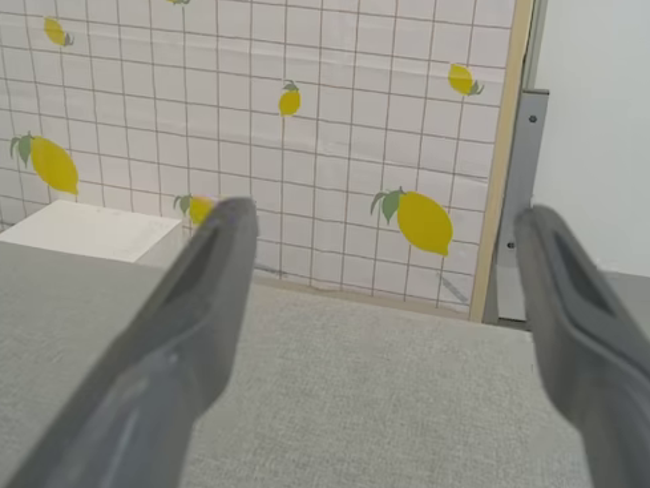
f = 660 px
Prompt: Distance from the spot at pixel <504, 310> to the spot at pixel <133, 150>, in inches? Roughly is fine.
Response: Around 23 inches.

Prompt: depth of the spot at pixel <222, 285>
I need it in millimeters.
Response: Somewhere near 98 millimeters.

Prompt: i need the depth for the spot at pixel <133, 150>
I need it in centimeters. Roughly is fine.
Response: Its depth is about 99 centimeters.

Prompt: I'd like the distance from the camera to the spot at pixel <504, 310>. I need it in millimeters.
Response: The spot at pixel <504, 310> sits about 952 millimeters away.

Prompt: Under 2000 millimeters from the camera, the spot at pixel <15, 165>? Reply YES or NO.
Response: YES

